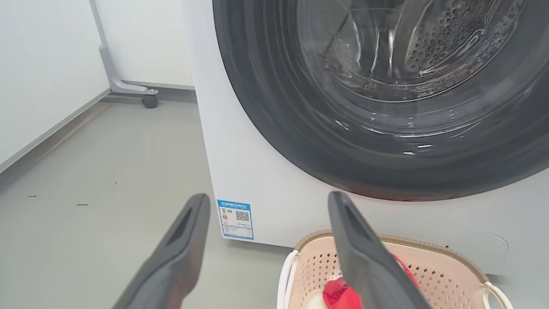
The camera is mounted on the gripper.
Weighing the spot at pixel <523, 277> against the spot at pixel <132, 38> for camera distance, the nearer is the spot at pixel <523, 277>.
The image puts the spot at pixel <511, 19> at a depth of 34.4 centimetres.
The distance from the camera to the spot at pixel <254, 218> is 55.6 centimetres.
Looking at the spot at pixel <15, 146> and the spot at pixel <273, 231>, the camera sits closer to the spot at pixel <273, 231>.
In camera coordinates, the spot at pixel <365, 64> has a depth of 41.3 centimetres.
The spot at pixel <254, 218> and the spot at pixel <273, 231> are 4.5 centimetres apart.
